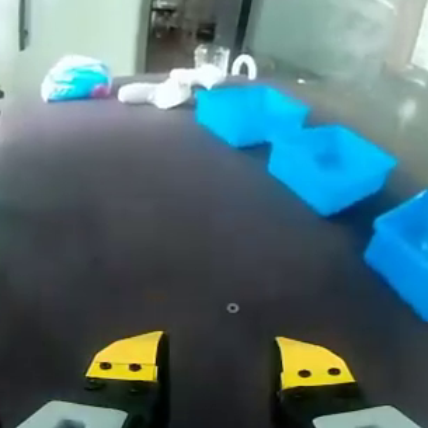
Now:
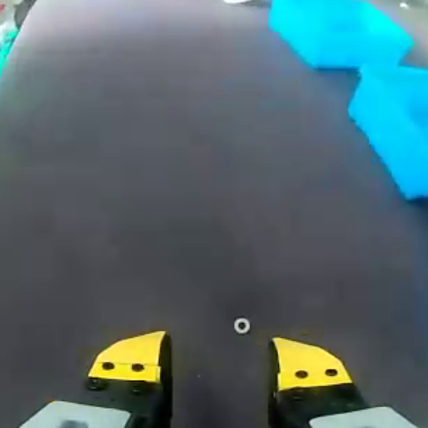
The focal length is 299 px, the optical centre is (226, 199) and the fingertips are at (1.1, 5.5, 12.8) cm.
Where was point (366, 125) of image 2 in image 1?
[283, 177]
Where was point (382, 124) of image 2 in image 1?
[294, 172]
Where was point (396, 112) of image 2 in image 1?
[303, 161]
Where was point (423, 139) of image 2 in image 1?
[327, 173]
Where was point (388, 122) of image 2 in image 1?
[298, 169]
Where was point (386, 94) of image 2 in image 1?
[294, 151]
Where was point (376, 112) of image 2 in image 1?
[289, 165]
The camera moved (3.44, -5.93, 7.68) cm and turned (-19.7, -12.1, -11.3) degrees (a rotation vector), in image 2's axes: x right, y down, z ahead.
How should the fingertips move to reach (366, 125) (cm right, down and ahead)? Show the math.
Match in image 1: (283, 177)
Lens distortion: too large to triangulate
Estimated depth ≈ 24.5 cm
Right of the camera ≈ 12.8 cm
Down from the camera ≈ -6.7 cm
From the fingertips = (right, down, depth) − fingertips = (12.8, -6.7, 24.5) − (1.1, 5.5, 12.8) = (11.7, -12.2, 11.7) cm
Between the fingers? no
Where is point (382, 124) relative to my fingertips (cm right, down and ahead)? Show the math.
Match in image 1: (294, 172)
Lens distortion: too large to triangulate
Estimated depth ≈ 22.5 cm
Right of the camera ≈ 13.3 cm
Down from the camera ≈ -6.5 cm
From the fingertips = (right, down, depth) − fingertips = (13.3, -6.5, 22.5) − (1.1, 5.5, 12.8) = (12.2, -12.0, 9.7) cm
Between the fingers? no
